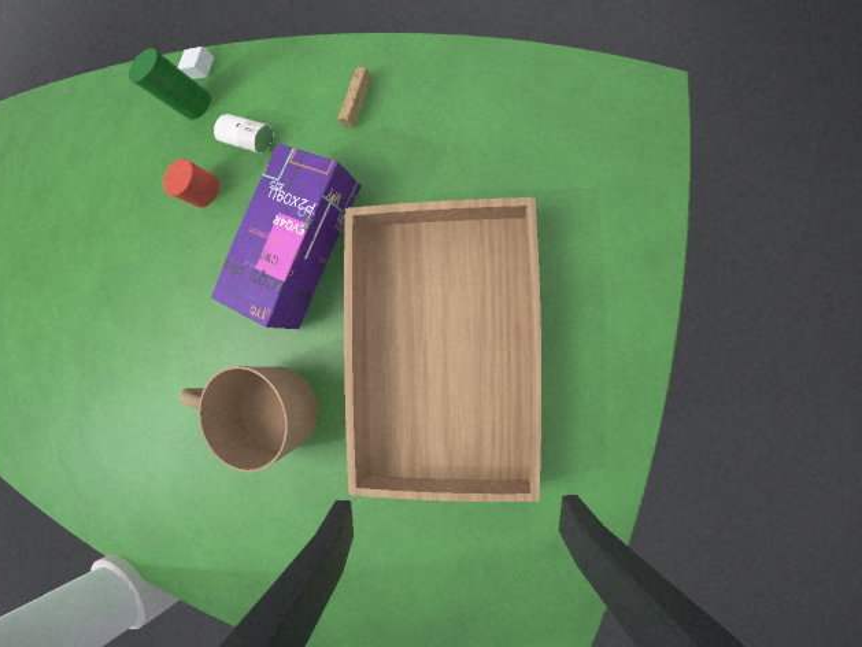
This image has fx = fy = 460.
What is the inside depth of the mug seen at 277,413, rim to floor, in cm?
5.2
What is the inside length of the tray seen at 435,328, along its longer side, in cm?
18.9
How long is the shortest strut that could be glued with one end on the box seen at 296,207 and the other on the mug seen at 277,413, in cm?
3.0
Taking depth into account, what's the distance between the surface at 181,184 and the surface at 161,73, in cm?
10.4
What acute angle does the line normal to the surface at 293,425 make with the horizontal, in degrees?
2
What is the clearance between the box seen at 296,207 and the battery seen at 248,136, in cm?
4.5
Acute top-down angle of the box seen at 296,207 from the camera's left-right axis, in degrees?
66
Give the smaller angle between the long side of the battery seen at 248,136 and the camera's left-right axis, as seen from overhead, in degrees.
24
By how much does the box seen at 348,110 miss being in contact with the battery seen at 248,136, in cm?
6.4
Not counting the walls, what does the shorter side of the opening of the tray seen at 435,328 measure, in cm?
11.9
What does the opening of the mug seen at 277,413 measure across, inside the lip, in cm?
7.1
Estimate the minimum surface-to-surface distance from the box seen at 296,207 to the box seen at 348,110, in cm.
4.3
